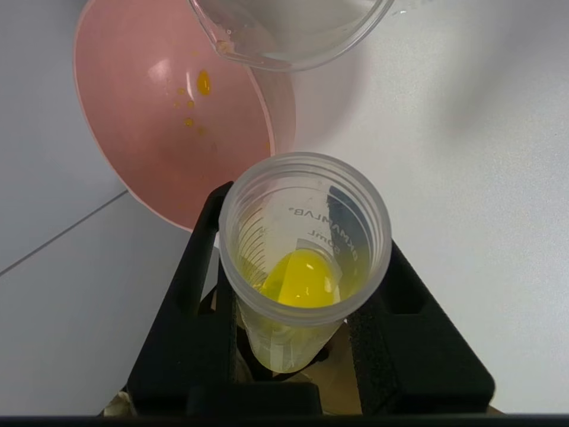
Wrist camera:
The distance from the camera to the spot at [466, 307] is 286 millimetres.
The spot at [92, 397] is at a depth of 528 millimetres.
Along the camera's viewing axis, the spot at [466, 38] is 197 millimetres out.
